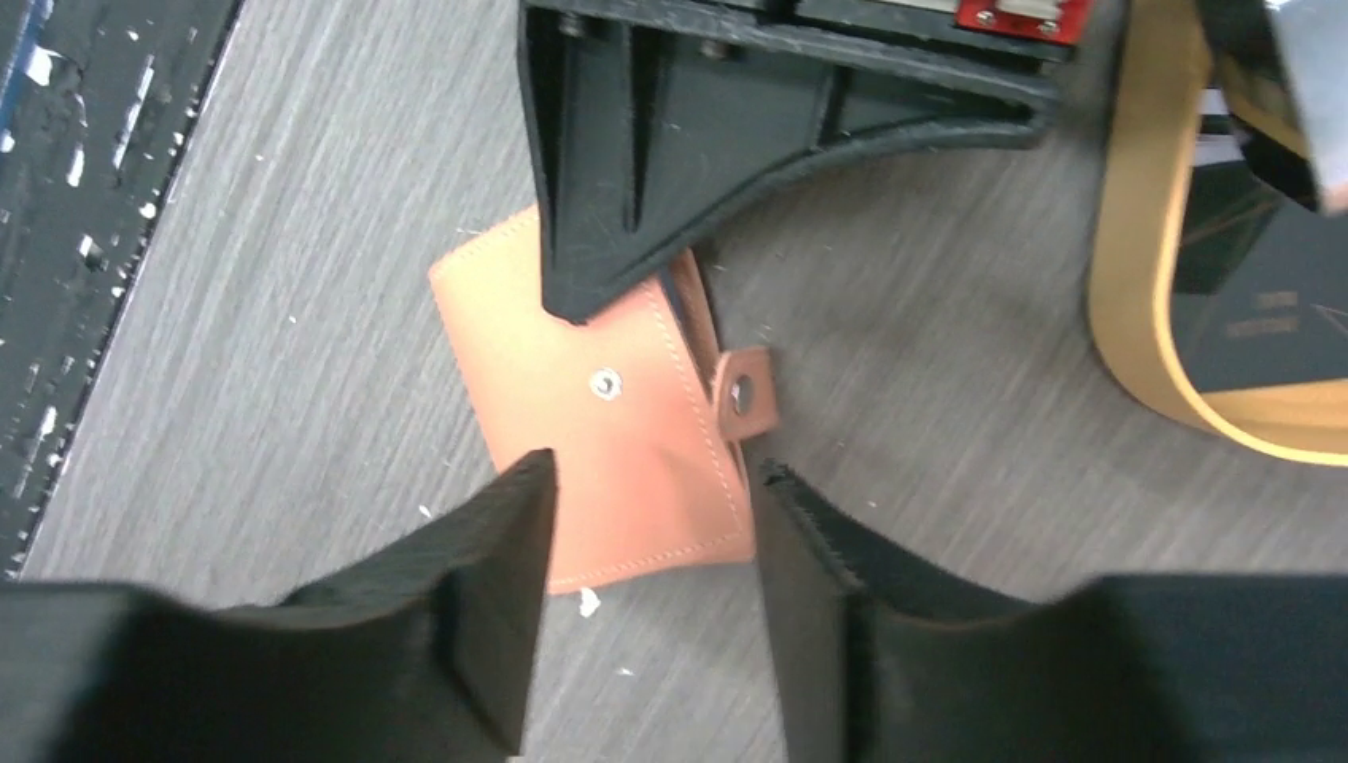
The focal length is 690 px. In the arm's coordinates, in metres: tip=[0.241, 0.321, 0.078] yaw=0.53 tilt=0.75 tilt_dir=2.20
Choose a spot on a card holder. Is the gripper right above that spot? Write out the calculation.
Card holder: pixel (620, 390)
Spot straight below the gripper: (665, 440)
Offset right in the picture ~ -0.012 m
Offset up in the picture ~ 0.013 m
Picture right, in the arm's axes = (cos(yaw), sin(yaw)) = (cos(0.53), sin(0.53)) = (0.863, 0.506)
Picture up, in the arm's axes = (-sin(yaw), cos(yaw)) = (-0.506, 0.863)
Move = offset right * picture right + offset up * picture up = -0.012 * (0.863, 0.506) + 0.013 * (-0.506, 0.863) = (-0.017, 0.005) m
Goal = tip + move = (0.241, 0.321) + (-0.017, 0.005) = (0.224, 0.326) m
Length of the move = sqrt((-0.017)**2 + 0.005**2) = 0.018 m
Lined up (within 0.02 m)? 0.018 < 0.02, so yes
